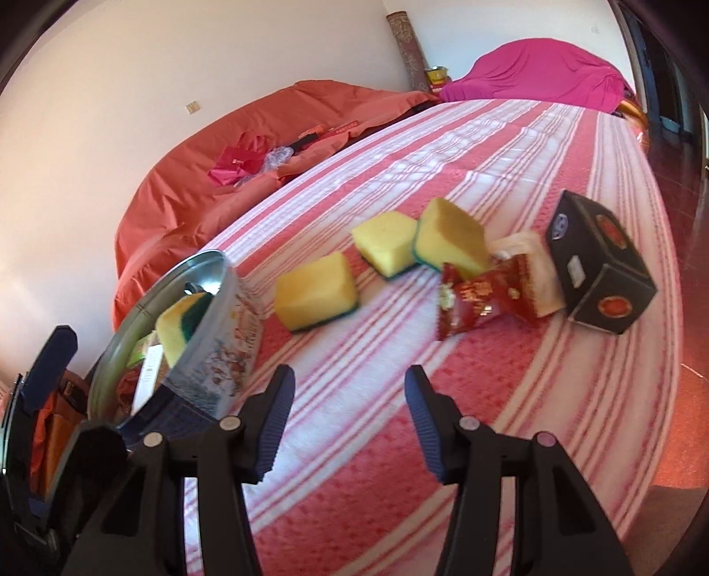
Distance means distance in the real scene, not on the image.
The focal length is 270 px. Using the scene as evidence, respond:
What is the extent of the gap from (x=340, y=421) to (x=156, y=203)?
5.428 ft

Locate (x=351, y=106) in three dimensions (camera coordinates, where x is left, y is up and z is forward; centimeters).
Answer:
(-3.7, 146.7, 162.8)

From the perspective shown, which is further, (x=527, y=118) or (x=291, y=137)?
(x=291, y=137)

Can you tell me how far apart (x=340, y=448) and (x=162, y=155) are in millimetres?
2123

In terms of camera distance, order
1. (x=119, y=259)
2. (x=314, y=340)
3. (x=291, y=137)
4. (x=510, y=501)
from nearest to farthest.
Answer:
(x=510, y=501) → (x=314, y=340) → (x=119, y=259) → (x=291, y=137)

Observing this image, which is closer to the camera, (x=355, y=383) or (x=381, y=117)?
(x=355, y=383)

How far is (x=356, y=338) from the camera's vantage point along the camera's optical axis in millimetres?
210

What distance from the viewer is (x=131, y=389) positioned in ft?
0.81

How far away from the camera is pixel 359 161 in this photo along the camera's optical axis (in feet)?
1.80

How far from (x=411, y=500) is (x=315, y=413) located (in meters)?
0.09

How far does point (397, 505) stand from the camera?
115 millimetres

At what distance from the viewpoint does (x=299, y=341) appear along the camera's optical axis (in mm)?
232

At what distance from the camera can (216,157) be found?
1339 mm

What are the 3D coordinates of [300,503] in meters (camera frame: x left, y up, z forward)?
(0.028, -0.123, 0.132)

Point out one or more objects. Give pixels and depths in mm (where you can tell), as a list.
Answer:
- black cardboard box (598, 270)
- red foil packet (483, 297): 152 mm

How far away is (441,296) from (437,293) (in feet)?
0.12

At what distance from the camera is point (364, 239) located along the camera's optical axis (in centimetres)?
24.7

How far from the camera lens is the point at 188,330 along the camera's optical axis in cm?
18.3
